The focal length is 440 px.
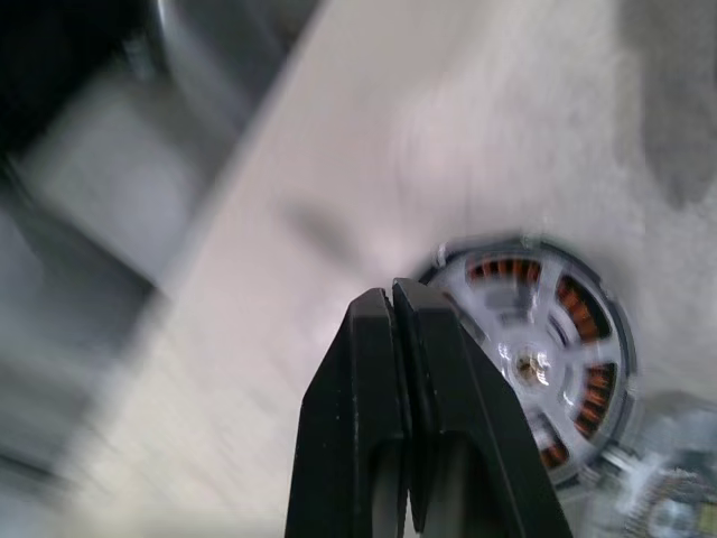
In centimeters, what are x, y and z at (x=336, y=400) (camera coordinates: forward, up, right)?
(6.3, -1.9, -0.2)

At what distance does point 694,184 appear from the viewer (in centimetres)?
20.5

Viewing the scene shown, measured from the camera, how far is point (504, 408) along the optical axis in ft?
0.205

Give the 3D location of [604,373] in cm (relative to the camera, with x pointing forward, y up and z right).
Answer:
(14.7, -3.5, 8.4)

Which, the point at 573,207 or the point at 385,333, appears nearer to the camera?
the point at 385,333

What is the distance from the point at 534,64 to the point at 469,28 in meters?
0.036

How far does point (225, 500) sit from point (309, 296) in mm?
83

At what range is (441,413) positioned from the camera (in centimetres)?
5.9

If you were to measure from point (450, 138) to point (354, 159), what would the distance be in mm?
45

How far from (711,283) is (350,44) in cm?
19.5

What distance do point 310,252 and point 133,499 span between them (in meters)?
0.114

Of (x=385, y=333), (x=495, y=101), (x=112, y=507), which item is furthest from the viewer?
(x=495, y=101)

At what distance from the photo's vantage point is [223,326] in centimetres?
17.4

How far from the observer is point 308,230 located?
0.599 feet

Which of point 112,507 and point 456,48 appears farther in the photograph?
point 456,48

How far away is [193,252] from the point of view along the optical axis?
0.178m

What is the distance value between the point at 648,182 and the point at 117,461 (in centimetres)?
25.7

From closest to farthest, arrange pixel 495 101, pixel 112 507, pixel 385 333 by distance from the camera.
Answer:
1. pixel 385 333
2. pixel 112 507
3. pixel 495 101

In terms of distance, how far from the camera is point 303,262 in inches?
7.09

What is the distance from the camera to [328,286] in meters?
0.179

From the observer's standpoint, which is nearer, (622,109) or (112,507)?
(112,507)

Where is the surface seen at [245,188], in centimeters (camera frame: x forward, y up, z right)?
(18.3, 3.3, -4.5)

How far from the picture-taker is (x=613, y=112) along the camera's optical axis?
0.210 metres
